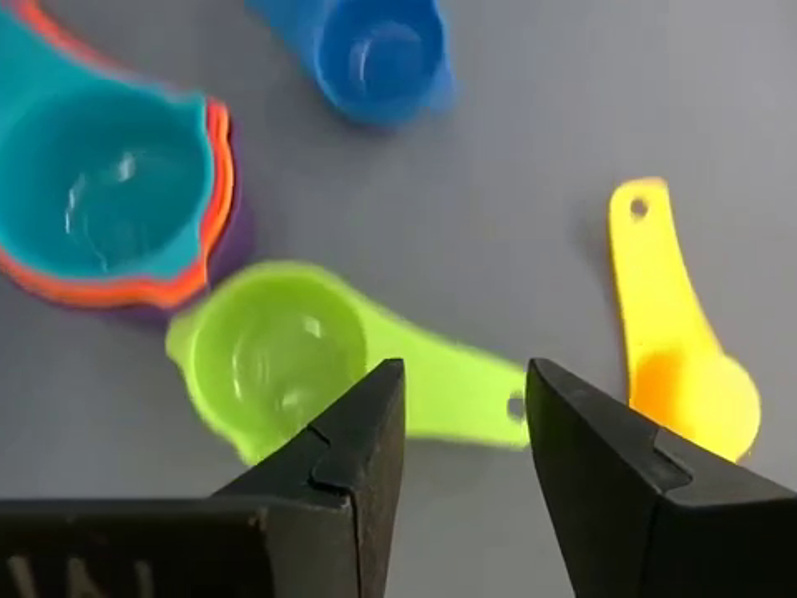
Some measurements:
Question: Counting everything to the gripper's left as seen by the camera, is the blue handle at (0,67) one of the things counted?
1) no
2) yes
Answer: 2

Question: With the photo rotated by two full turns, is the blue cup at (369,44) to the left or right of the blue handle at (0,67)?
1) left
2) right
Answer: 2

